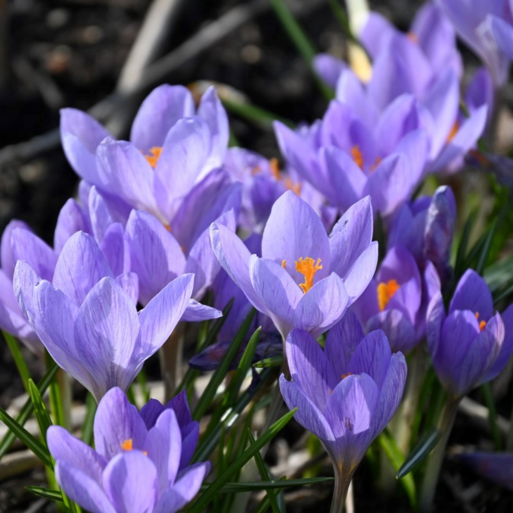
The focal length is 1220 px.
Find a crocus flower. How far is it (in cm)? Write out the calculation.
Pixel: (97, 315)
Endpoints: (13, 278), (162, 344)
Apparent size = √((162 − 13)² + (344 − 278)²) = 163 px
Physical size ≈ 4.6 cm
Depth = focal length × physical size / apparent size = 1220 × 4.6 / 163 = 34.4 cm
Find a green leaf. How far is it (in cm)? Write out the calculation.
Pixel: (222, 369)
Endpoints: (196, 419), (254, 308)
Apparent size = √((254 − 196)² + (419 − 308)²) = 125 px
Physical size ≈ 4.0 cm
Depth = focal length × physical size / apparent size = 1220 × 4.0 / 125 = 39.0 cm
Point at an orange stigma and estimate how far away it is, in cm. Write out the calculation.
Pixel: (308, 271)
Endpoints: (305, 293), (309, 256)
Apparent size = √((309 − 305)² + (293 − 256)²) = 37 px
Physical size ≈ 1.1 cm
Depth = focal length × physical size / apparent size = 1220 × 1.1 / 37 = 36.3 cm
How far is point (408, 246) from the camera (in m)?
0.42
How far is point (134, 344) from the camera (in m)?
0.35
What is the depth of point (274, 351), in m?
0.39
